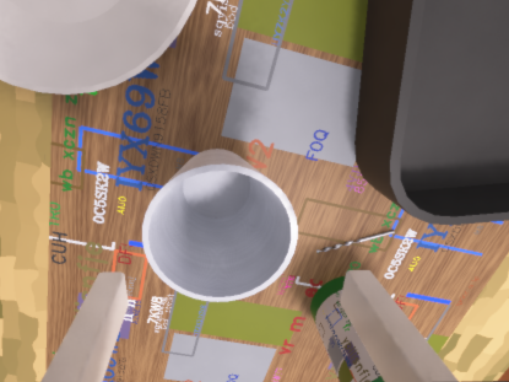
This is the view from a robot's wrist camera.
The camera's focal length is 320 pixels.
Question: How far to the left or right of where the gripper is pointing is the drill bit?
a. left 10.4cm
b. right 10.4cm
Answer: b

Question: The tray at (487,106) relative to the end effector axis, up/down, as seen from the wrist camera?
a. down 5.3cm
b. up 5.3cm
Answer: b

Question: Please say distance from gripper finger tip until the cup.
a. 5.8cm
b. 32.1cm
c. 10.2cm
d. 18.1cm
Answer: c

Question: Along the approach axis, how far is the drill bit ahead of the jaws?
a. 11.4cm
b. 5.6cm
Answer: a

Question: Sideways adjustment for the tray?
a. right 17.0cm
b. left 17.0cm
Answer: a

